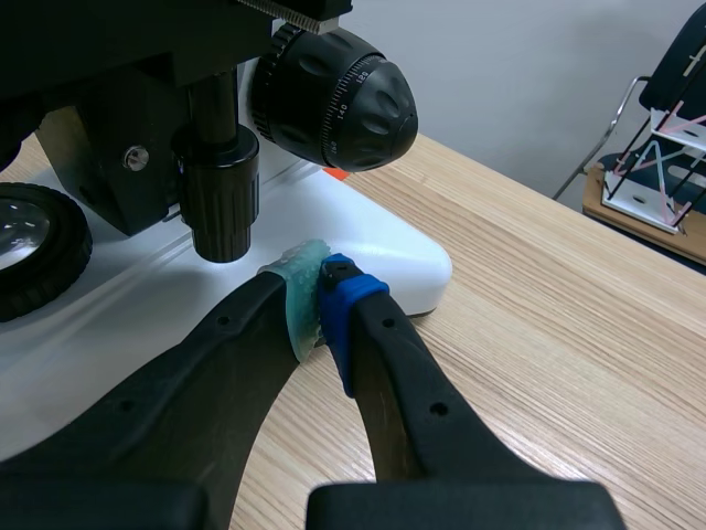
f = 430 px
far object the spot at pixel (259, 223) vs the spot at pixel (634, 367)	The spot at pixel (634, 367).
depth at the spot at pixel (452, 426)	6.4 cm.
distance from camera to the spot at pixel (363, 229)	24.0 cm.
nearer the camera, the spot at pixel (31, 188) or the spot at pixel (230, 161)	The spot at pixel (230, 161).
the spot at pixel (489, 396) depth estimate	24.5 cm.
